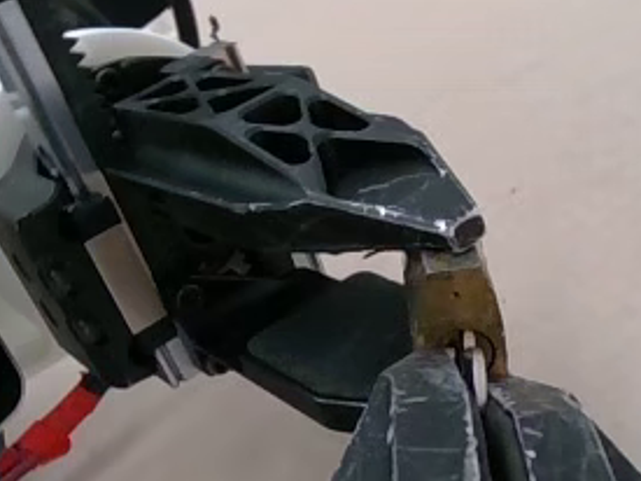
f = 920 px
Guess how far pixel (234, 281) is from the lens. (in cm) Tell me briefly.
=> Estimated at 17.6 centimetres.
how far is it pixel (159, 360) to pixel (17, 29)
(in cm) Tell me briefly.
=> Somewhere around 6.5 centimetres.
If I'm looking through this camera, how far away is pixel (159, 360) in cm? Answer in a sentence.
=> Its depth is about 18.0 centimetres.
